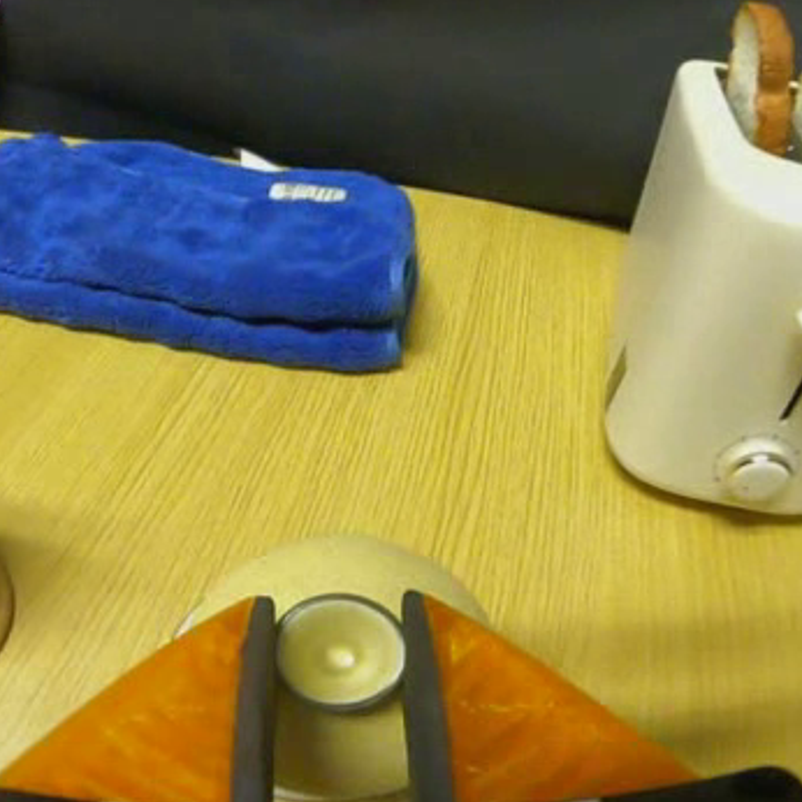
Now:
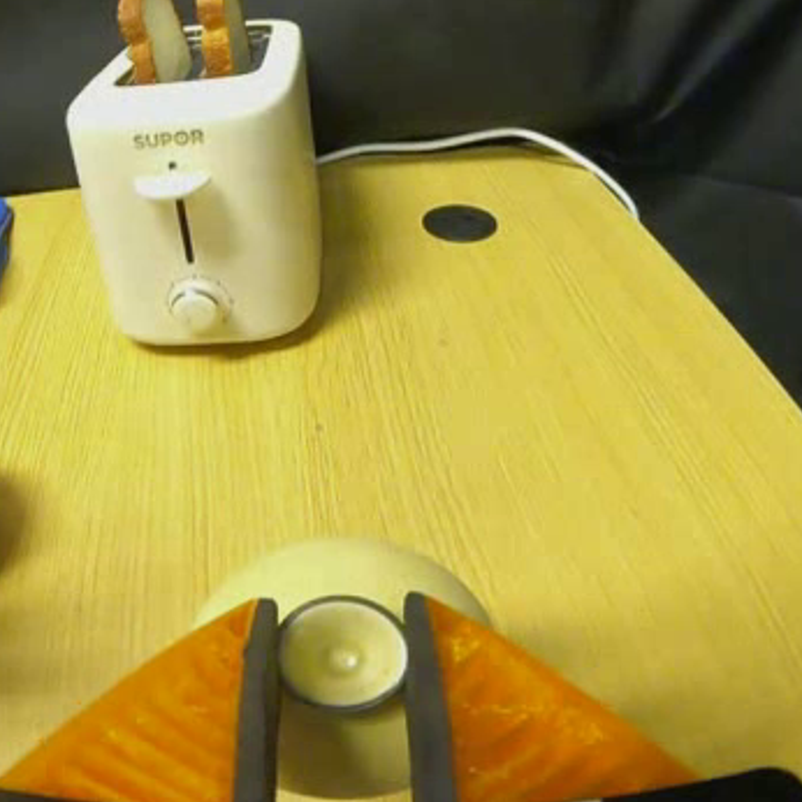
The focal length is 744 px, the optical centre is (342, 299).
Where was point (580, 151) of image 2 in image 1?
out of view
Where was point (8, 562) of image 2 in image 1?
hidden
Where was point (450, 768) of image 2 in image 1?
on the gripper
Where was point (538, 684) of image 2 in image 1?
on the gripper
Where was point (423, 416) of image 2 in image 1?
out of view
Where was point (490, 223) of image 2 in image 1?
out of view
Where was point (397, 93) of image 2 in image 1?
out of view
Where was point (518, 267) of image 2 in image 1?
out of view
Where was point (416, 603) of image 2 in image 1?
on the gripper
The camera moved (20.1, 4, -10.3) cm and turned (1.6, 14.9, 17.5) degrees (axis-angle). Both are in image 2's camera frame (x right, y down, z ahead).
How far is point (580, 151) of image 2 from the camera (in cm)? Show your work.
In image 1: out of view, so can't triangulate
Estimated depth: about 63.1 cm
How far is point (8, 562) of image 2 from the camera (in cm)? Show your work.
In image 1: hidden, so can't triangulate
Estimated depth: about 31.6 cm
